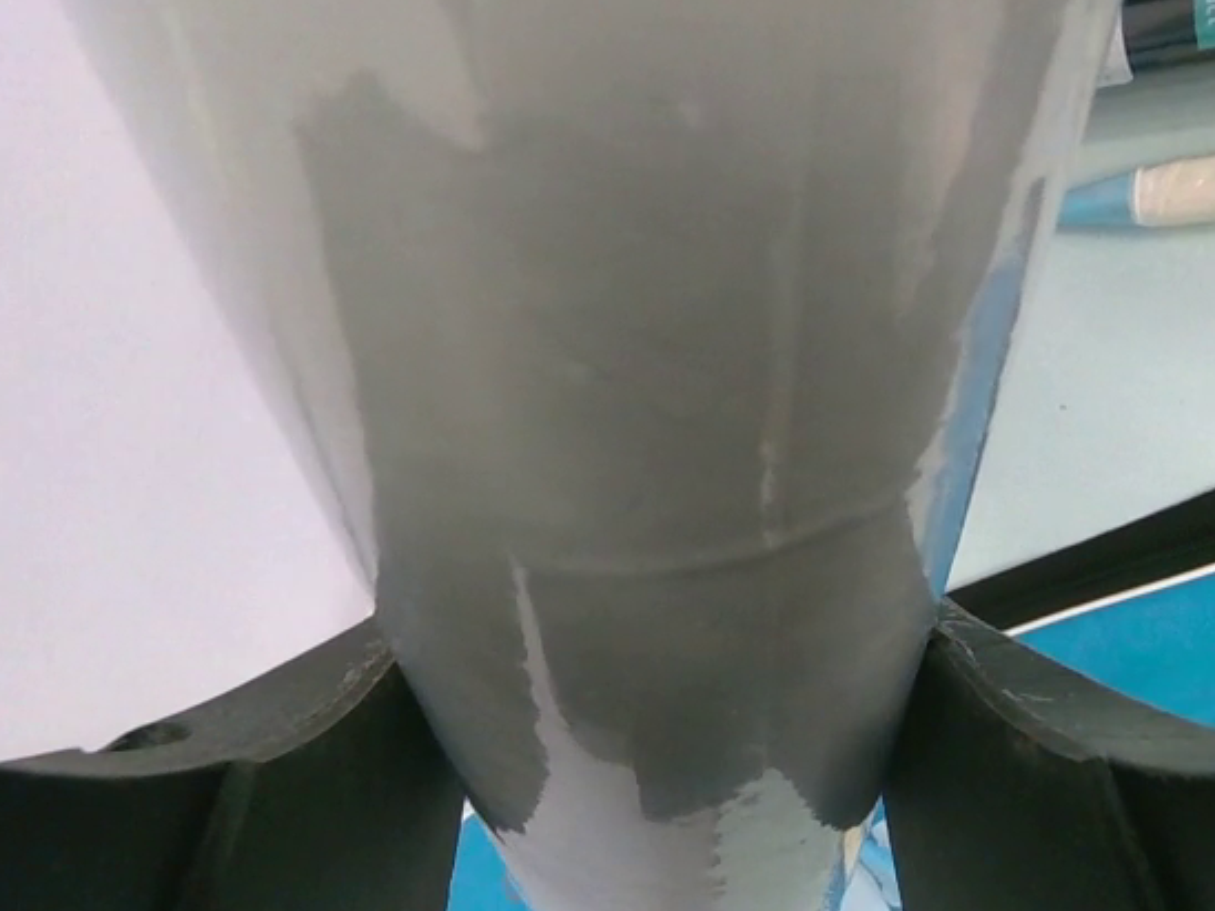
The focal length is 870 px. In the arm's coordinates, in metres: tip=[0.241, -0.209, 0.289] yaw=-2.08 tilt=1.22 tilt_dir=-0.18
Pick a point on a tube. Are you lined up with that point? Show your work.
Tube: at (686, 369)
Where the gripper would land if lowered vertically: (1130, 611)
Offset right in the image ≈ 0.066 m, ignoring height (the point only appears left of the landing spot because of the viewpoint)
Offset up in the image ≈ 0.003 m
Image right, in the arm's axes = (cos(yaw), sin(yaw)) = (cos(-2.08), sin(-2.08)) = (-0.487, -0.873)
Image up, in the arm's axes = (-sin(yaw), cos(yaw)) = (0.873, -0.487)
Move = offset right * image right + offset up * image up = 0.066 * (-0.487, -0.873) + 0.003 * (0.873, -0.487) = (-0.030, -0.059) m
Goal = tip + move = (0.241, -0.209) + (-0.030, -0.059) = (0.211, -0.268) m
Length of the move = sqrt((-0.030)^2 + (-0.059)^2) = 0.066 m
Lined up (within 0.02 m)? 0.066 >= 0.02, so no
